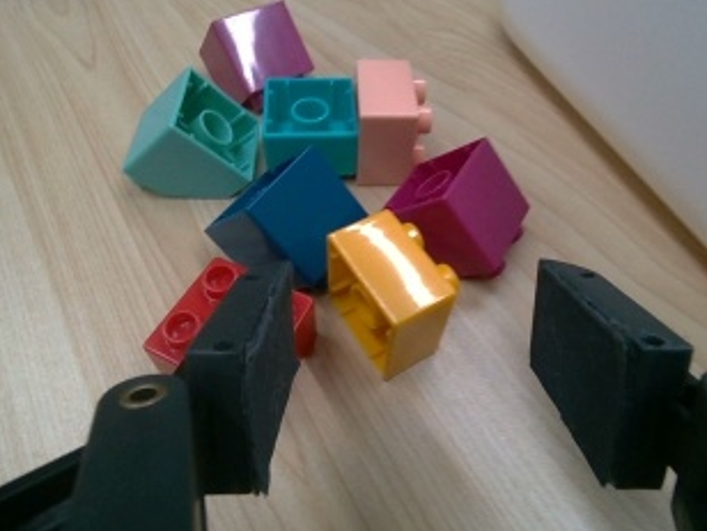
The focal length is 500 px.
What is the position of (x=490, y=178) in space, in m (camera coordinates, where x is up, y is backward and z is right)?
(0.026, -0.149, 0.041)

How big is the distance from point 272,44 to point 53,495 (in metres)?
0.17

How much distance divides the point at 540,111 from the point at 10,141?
210mm

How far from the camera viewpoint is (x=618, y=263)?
16.5 cm

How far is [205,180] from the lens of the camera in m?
0.17

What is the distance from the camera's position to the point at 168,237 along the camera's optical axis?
16.5cm

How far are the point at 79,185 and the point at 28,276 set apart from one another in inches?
1.54

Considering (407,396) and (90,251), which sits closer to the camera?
(407,396)

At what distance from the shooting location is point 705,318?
0.15 metres

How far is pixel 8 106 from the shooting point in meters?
0.20

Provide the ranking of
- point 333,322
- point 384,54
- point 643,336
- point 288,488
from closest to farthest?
point 643,336
point 288,488
point 333,322
point 384,54

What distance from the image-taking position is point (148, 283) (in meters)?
0.15

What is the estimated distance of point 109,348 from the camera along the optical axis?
14.2 cm

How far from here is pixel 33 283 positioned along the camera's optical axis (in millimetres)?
154

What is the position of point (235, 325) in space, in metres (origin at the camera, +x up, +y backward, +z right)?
(-0.009, -0.077, -0.018)

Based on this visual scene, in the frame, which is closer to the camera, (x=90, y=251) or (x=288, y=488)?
(x=288, y=488)

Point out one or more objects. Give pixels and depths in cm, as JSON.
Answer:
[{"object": "red brick", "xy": [198, 304], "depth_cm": 12.9}, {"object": "orange brick", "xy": [389, 293], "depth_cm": 11.9}]

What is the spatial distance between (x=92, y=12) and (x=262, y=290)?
8.94 inches
